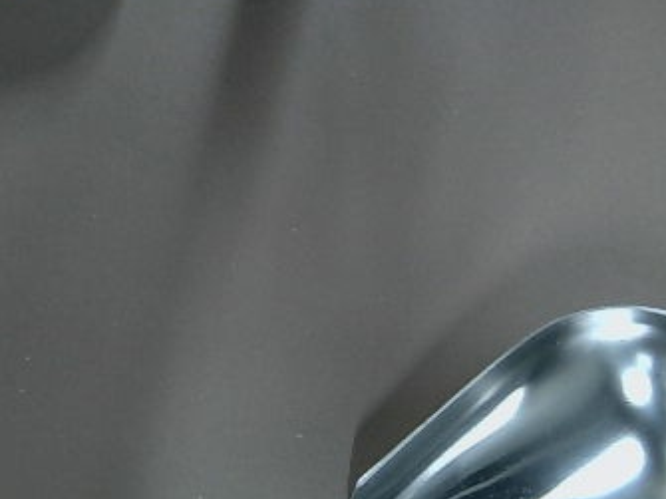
Input: Camera-to-surface at (609, 88) range (millimetres)? Answer in JSON.
Output: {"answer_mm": 367}
Input: Distance of the surface at (585, 167) from the lens (millimetres)? Answer in JSON.
Output: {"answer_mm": 365}
Input: i need the depth for the surface at (436, 36)
[millimetres] Answer in JSON.
Output: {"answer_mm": 360}
Input: Tell me the distance from the viewpoint to the surface at (599, 452). [millimetres] Answer in JSON.
Output: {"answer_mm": 337}
Input: Calculate the distance from the surface at (599, 452) to the surface at (436, 36). [millimetres] Answer in JSON.
Output: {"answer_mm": 167}
Input: Work out how far the surface at (48, 28) is from the camera's viewpoint. [millimetres] Answer in JSON.
Output: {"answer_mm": 343}
Input: Can you tell how far the surface at (346, 146) is from the camera (millimetres)? Answer in JSON.
Output: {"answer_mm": 354}
Input: Quick one: depth of the surface at (523, 185) (millimetres)? Answer in JSON.
Output: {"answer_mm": 362}
